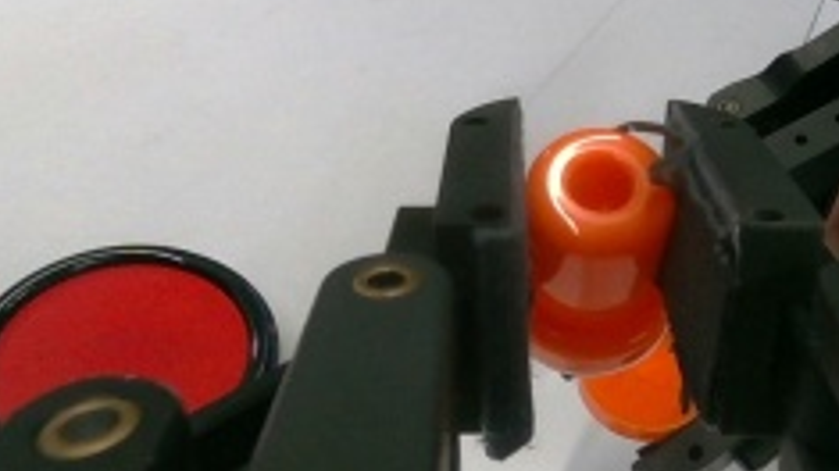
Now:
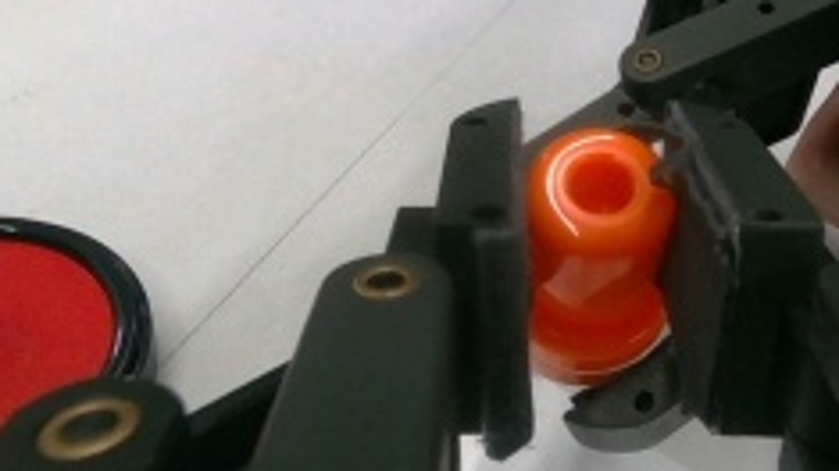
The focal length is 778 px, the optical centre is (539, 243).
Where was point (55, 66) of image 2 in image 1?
[178, 114]
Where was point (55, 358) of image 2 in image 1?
[205, 366]
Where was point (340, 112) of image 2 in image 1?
[420, 160]
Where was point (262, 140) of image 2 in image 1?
[355, 184]
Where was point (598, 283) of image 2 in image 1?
moved
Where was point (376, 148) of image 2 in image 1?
hidden
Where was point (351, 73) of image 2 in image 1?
[428, 125]
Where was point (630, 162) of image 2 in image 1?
moved
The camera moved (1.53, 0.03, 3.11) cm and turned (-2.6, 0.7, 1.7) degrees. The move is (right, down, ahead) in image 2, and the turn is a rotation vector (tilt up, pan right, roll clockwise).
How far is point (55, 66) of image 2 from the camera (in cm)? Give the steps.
Match in image 1: (178, 114)
Lens distortion: small
Corrected for the turn = (178, 114) rotated by (2.6, -0.7, -1.7) degrees = (159, 88)
Parallax in x = 159 - 55 = 104 px
Pixels from centre = 159 - 539 = -380 px
Depth = (focal length * move right - pixels from centre * move ahead) / parallax = (778 * 1.53 - (-380) * 3.11) / 104 = (1190.34 - (-1181.8)) / 104 = 2372.14 / 104 = 22.8 cm
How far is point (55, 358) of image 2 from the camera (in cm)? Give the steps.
Match in image 1: (205, 366)
Lens distortion: small
Corrected for the turn = (205, 366) rotated by (2.6, -0.7, -1.7) degrees = (199, 341)
Parallax in x = 199 - 55 = 144 px
Pixels from centre = 199 - 539 = -340 px
Depth = (focal length * move right - pixels from centre * move ahead) / parallax = (778 * 1.53 - (-340) * 3.11) / 144 = (1190.34 - (-1057.4)) / 144 = 2247.74 / 144 = 15.6 cm
